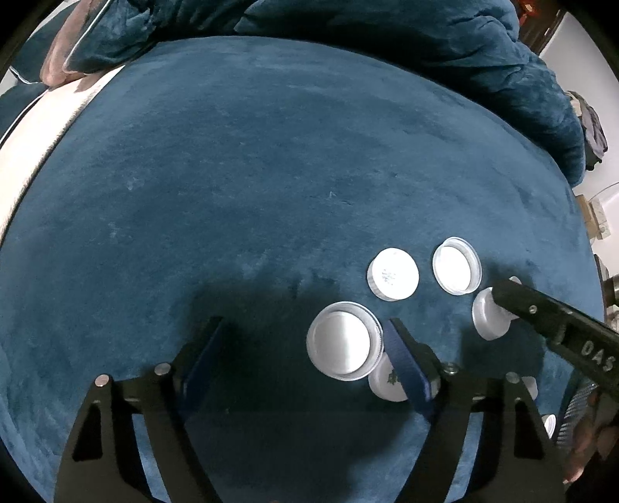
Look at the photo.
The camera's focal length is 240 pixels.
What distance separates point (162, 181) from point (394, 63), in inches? About 15.6 in.
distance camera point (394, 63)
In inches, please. About 11.1 in.
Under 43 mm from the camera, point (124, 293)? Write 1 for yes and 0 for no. 0
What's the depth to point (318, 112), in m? About 0.187 m.
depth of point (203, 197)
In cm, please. About 13.7 cm.
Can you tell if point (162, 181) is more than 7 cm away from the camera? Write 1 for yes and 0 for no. 1
